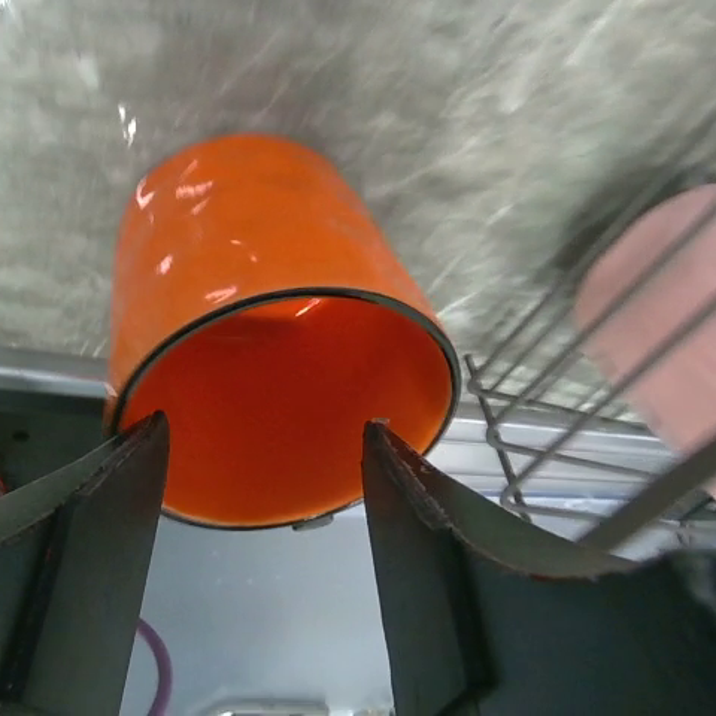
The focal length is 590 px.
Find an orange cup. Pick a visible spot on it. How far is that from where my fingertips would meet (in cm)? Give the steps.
Where the fingertips would meet: at (264, 431), depth ≈ 14.9 cm
Orange cup: at (245, 269), depth ≈ 12.1 cm
Ahead = object depth - fingertip depth = 12.1 - 14.9 = -2.8 cm
Right of the fingertips ≈ -0.3 cm
Down from the fingertips ≈ -3.7 cm
Total distance = √(ahead² + right² + down²) = √((-2.8)² + (-0.3)² + (-3.7)²) = 4.6 cm
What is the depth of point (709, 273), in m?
0.179
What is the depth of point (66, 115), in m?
0.161
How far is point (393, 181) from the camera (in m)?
0.199
